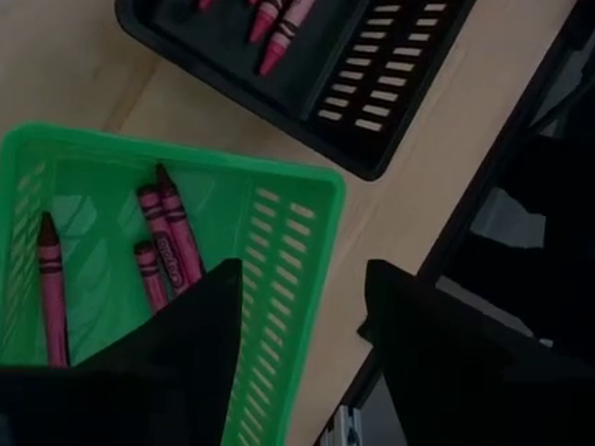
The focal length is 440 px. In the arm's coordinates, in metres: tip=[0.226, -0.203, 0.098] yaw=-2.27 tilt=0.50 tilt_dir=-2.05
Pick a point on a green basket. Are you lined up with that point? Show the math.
Green basket: pixel (261, 204)
Where the gripper would land: (182, 197)
Gap right in the image ≈ 0.034 m
Gap up in the image ≈ -0.005 m
Image right, in the arm's axes = (cos(yaw), sin(yaw)) = (cos(-2.27), sin(-2.27)) = (-0.644, -0.765)
Image up, in the arm's axes = (-sin(yaw), cos(yaw)) = (0.765, -0.644)
Move = gap right × image right + gap up × image up = 0.034 × (-0.644, -0.765) + (-0.005) × (0.765, -0.644) = (-0.026, -0.023) m
Target = tip + move = (0.226, -0.203) + (-0.026, -0.023) = (0.200, -0.226) m
Distance to move = √((-0.026)² + (-0.023)²) = 0.035 m
Lined up (within 0.02 m)? 0.035 ≥ 0.02, so no
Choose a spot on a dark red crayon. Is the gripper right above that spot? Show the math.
Dark red crayon: pixel (171, 200)
Where the gripper would land: (182, 197)
Gap right in the image ≈ -0.007 m
Gap up in the image ≈ 0.001 m
Image right, in the arm's axes = (cos(yaw), sin(yaw)) = (cos(-2.27), sin(-2.27)) = (-0.644, -0.765)
Image up, in the arm's axes = (-sin(yaw), cos(yaw)) = (0.765, -0.644)
Move = gap right × image right + gap up × image up = -0.007 × (-0.644, -0.765) + 0.001 × (0.765, -0.644) = (0.005, 0.005) m
Target = tip + move = (0.226, -0.203) + (0.005, 0.005) = (0.231, -0.198) m
Distance to move = √(0.005² + 0.005²) = 0.007 m
Lined up (within 0.02 m)? 0.007 < 0.02, so yes
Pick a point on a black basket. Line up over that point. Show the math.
Black basket: pixel (341, 92)
Where the gripper would land: (182, 197)
Gap right in the image ≈ 0.071 m
Gap up in the image ≈ 0.045 m
Image right, in the arm's axes = (cos(yaw), sin(yaw)) = (cos(-2.27), sin(-2.27)) = (-0.644, -0.765)
Image up, in the arm's axes = (-sin(yaw), cos(yaw)) = (0.765, -0.644)
Move = gap right × image right + gap up × image up = 0.071 × (-0.644, -0.765) + 0.045 × (0.765, -0.644) = (-0.011, -0.083) m
Target = tip + move = (0.226, -0.203) + (-0.011, -0.083) = (0.215, -0.286) m
Distance to move = √((-0.011)² + (-0.083)²) = 0.084 m
Lined up to begin with (within 0.02 m)? 0.084 ≥ 0.02, so no
